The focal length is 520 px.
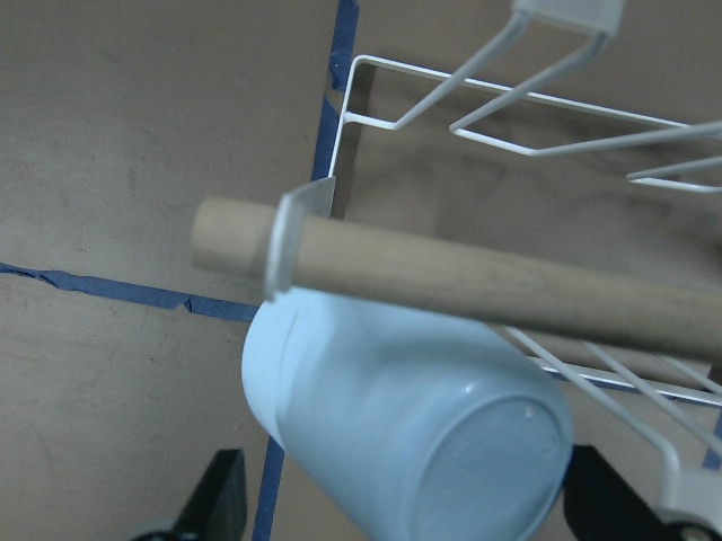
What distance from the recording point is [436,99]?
0.249 metres

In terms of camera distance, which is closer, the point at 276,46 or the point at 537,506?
the point at 537,506

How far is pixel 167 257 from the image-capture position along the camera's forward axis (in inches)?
10.56

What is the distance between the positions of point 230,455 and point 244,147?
0.535 ft

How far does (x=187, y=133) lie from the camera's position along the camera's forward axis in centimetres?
25.6

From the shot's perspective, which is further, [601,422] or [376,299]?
[601,422]

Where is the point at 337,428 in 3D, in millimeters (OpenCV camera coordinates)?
(-8, 42, 135)

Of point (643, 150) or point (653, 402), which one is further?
point (653, 402)

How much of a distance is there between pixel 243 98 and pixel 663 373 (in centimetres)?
25.8

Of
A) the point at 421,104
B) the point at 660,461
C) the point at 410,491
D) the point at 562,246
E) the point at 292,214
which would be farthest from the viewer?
the point at 660,461

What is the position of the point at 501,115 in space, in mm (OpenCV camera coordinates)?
(64, -73, 251)

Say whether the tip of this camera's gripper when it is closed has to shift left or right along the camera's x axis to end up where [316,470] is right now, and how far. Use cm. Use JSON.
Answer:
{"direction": "left", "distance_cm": 2.5}

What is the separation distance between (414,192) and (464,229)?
0.103ft

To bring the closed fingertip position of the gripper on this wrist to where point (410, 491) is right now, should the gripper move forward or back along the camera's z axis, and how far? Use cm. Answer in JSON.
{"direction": "back", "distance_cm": 4.5}

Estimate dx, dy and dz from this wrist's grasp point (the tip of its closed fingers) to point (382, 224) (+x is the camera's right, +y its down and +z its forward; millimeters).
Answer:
(-3, -81, 102)

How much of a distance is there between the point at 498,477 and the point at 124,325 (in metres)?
0.223

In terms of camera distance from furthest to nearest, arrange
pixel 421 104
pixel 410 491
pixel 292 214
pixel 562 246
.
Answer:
pixel 562 246
pixel 421 104
pixel 410 491
pixel 292 214

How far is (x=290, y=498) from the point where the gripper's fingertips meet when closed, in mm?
161

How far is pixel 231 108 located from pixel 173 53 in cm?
3.7

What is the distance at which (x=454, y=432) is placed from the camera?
114 mm

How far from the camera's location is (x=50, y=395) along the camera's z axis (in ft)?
0.933

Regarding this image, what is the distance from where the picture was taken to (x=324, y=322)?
156 millimetres

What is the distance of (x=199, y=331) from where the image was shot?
0.276 meters

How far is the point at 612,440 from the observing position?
0.283 m

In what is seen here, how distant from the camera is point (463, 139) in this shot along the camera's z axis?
0.831 feet

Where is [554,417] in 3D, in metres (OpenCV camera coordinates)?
(0.044, 0.036, 0.123)
